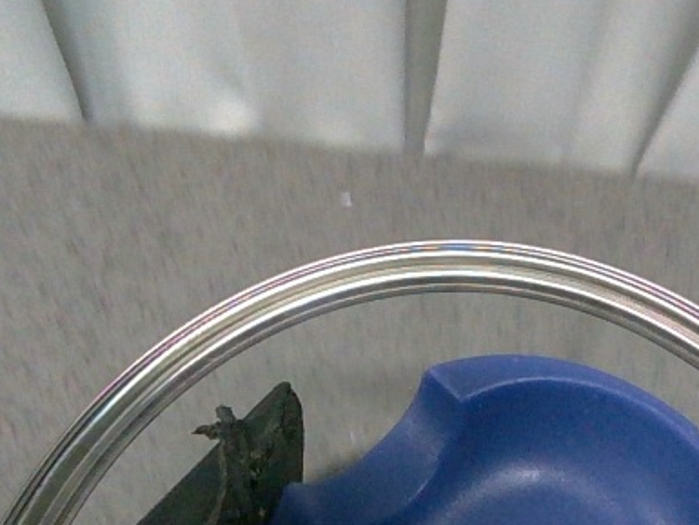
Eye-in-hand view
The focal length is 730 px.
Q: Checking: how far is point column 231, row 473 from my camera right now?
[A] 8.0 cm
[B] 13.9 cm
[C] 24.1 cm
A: A
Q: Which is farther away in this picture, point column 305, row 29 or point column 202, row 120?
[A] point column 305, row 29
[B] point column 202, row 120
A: B
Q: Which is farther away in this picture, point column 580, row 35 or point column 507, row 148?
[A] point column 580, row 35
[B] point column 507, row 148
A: B
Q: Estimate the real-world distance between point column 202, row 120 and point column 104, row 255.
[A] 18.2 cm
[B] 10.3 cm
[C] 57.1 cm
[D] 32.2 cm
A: B
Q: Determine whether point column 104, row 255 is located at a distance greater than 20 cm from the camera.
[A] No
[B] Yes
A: B
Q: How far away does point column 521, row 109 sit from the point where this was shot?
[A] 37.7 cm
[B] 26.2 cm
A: A
